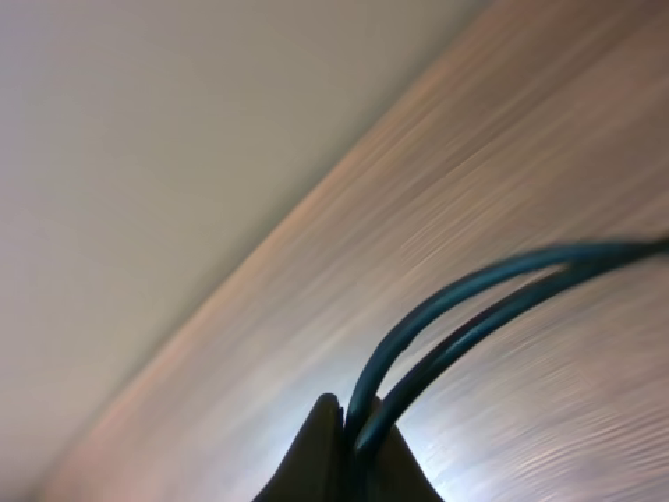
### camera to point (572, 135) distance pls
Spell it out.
Thirty-four centimetres

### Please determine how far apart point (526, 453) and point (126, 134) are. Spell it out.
Forty-two centimetres

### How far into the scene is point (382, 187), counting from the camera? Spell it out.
Forty-six centimetres

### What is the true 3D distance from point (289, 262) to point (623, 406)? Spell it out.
Thirty-six centimetres

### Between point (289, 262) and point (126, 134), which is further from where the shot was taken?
Point (289, 262)

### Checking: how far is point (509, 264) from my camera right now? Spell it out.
Thirty-six centimetres

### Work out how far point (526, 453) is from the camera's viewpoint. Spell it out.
Thirty-two centimetres

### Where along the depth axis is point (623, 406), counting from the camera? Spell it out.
Twenty-nine centimetres

